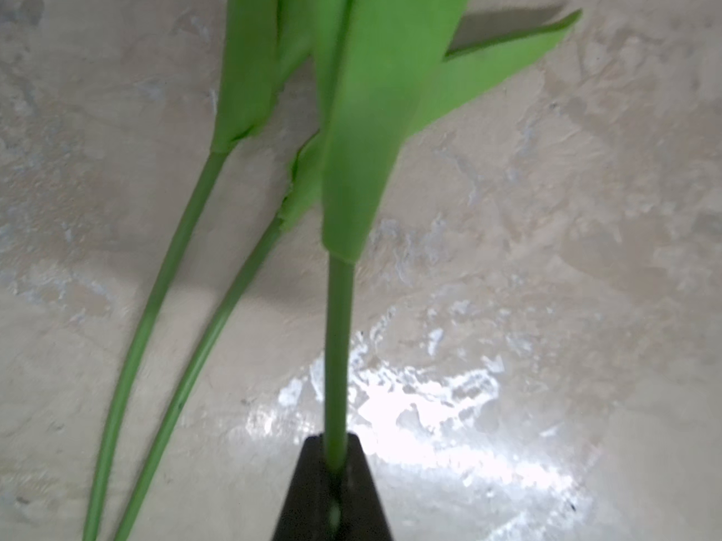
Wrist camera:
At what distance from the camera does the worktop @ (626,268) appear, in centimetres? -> ~13.5 centimetres
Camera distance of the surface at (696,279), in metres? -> ~0.138 metres
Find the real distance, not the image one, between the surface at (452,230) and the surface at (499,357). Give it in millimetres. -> ~47 millimetres
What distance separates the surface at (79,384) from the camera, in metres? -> ~0.133 metres
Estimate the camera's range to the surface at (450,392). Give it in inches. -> ~5.6 inches
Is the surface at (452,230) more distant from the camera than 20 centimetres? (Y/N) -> N
